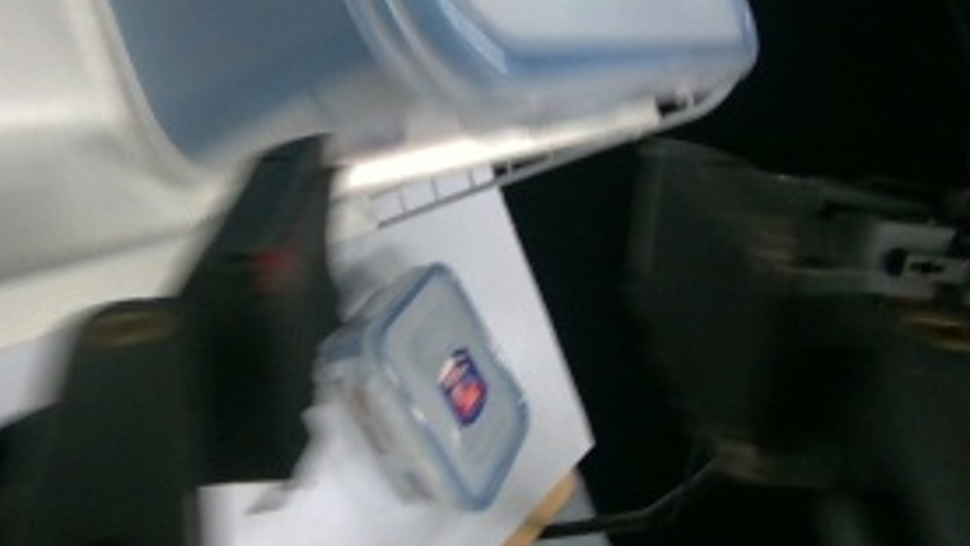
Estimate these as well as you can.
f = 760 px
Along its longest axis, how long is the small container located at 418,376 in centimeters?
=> Approximately 12.8 cm.
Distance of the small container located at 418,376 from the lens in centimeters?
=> I'd estimate 40.3 cm.
